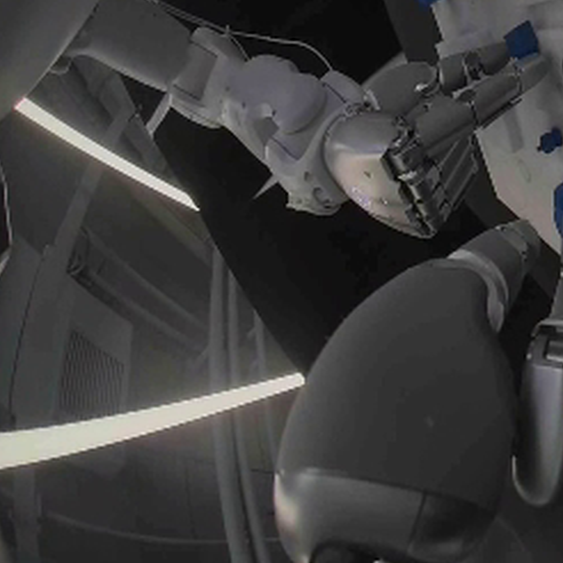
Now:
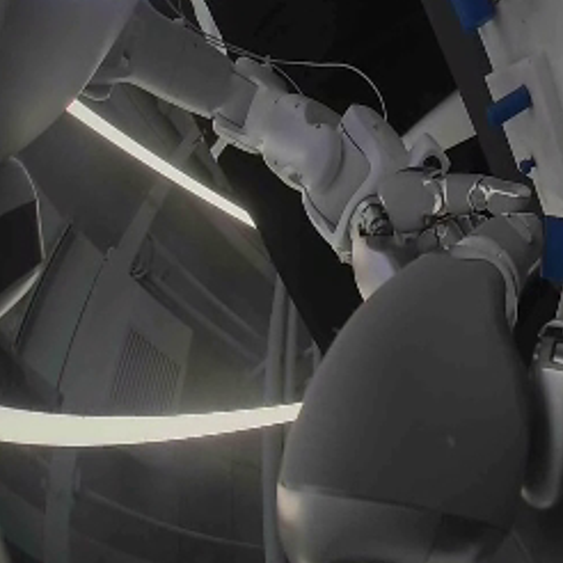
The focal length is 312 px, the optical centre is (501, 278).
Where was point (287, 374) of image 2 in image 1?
[231, 359]
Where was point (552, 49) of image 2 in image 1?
[495, 28]
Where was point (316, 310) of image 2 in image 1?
[260, 285]
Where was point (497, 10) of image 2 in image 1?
out of view
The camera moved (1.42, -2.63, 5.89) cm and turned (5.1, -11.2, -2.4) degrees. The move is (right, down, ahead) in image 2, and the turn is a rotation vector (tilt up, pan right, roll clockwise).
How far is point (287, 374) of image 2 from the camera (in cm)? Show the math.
In image 1: (231, 359)
Lens distortion: too large to triangulate
Estimated depth ≈ 275.5 cm
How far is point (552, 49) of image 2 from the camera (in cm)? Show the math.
In image 1: (495, 28)
Lens distortion: too large to triangulate
Estimated depth ≈ 19.0 cm
